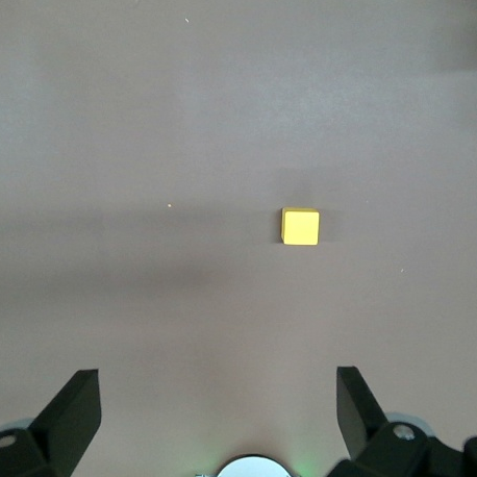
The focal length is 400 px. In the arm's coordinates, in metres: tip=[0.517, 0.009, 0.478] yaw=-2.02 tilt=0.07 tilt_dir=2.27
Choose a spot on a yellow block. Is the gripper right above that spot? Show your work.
Yellow block: at (299, 221)
Spot straight below the gripper: (244, 210)
Error right in the picture ≈ 0.082 m
Error up in the picture ≈ -0.011 m
Picture right, in the arm's axes = (cos(yaw), sin(yaw)) = (cos(-2.02), sin(-2.02)) = (-0.434, -0.901)
Picture up, in the arm's axes = (-sin(yaw), cos(yaw)) = (0.901, -0.434)
Move = error right × picture right + error up × picture up = 0.082 × (-0.434, -0.901) + (-0.011) × (0.901, -0.434) = (-0.045, -0.069) m
Target = tip + move = (0.517, 0.009) + (-0.045, -0.069) = (0.472, -0.060) m
Distance to move = √((-0.045)² + (-0.069)²) = 0.082 m
Lined up (within 0.02 m)? 0.082 ≥ 0.02, so no
